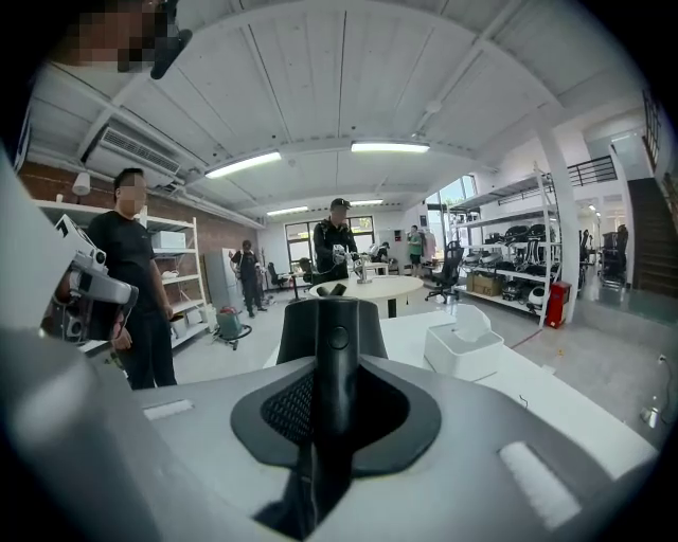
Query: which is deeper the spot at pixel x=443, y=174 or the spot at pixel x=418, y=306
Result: The spot at pixel x=443, y=174 is deeper.
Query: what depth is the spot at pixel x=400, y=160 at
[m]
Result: About 2.63 m.
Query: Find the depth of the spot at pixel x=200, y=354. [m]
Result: Looks like 1.61 m.
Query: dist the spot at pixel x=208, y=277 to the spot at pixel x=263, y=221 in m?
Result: roughly 2.54 m
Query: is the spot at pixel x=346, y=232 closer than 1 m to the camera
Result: no
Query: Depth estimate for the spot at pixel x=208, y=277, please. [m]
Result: Estimated at 2.90 m.
